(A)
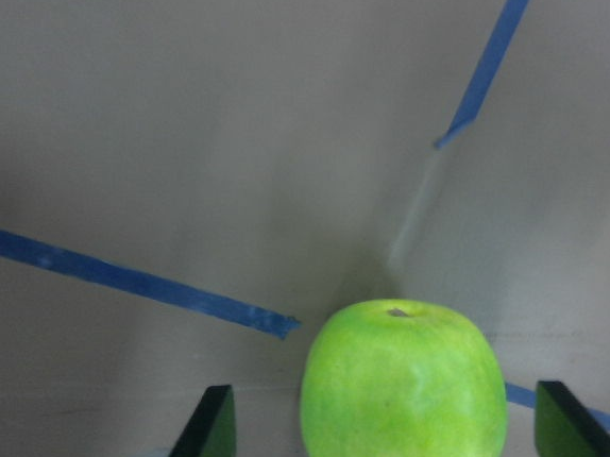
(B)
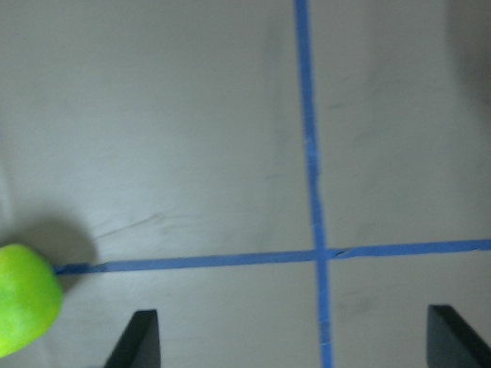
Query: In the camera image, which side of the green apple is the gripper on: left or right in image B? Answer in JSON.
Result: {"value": "right"}
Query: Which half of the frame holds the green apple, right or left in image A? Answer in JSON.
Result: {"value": "right"}
